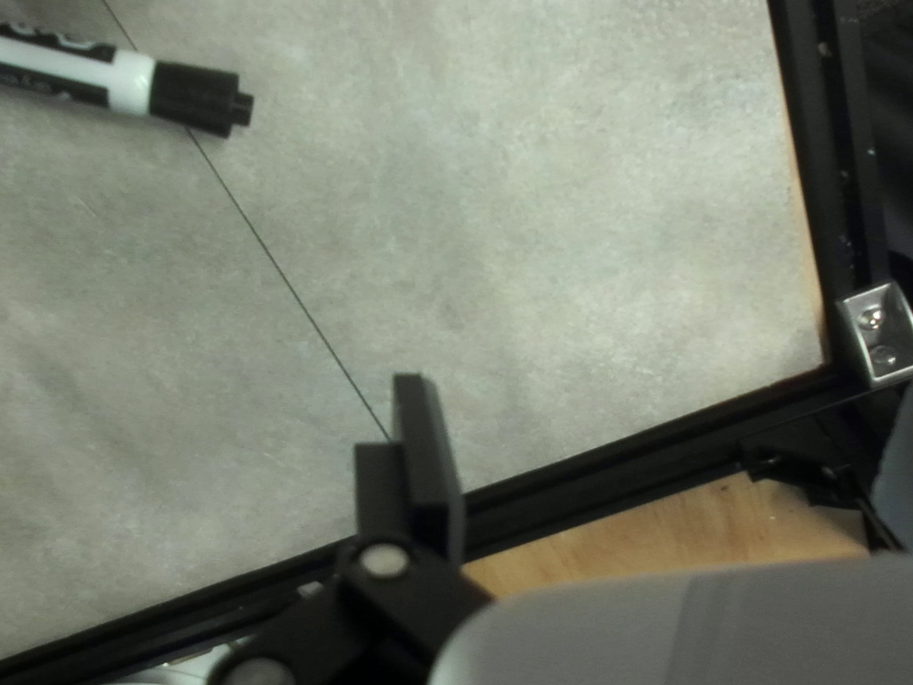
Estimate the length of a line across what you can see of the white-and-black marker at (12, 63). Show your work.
True size ≈ 1.5 cm
Endpoints: (7, 85), (21, 27)
Apparent size = √((21 - 7)² + (85 - 27)²) = 60 px
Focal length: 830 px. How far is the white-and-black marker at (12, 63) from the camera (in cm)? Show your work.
Depth = focal length × true size / apparent size = 830 × 1.5 / 60 = 20.8 cm
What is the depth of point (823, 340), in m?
0.294
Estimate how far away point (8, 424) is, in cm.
29.6
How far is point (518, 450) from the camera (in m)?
0.317
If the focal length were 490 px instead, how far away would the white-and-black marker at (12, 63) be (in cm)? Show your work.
Depth = focal length × true size / apparent size = 490 × 1.5 / 60 = 12.2 cm
